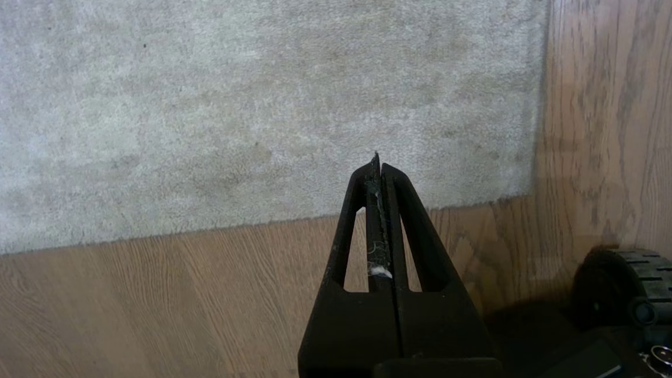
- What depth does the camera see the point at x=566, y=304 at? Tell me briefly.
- Roughly 54.9 centimetres from the viewpoint.
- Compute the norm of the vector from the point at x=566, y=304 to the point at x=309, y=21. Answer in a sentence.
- I get 53.4 centimetres.
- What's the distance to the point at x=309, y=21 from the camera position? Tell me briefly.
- 41.1 centimetres or so.
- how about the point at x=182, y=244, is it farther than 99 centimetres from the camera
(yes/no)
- No.
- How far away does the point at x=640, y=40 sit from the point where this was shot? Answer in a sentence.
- It's roughly 40.5 centimetres from the lens.
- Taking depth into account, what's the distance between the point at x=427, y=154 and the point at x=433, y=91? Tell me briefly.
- 7.5 centimetres or so.
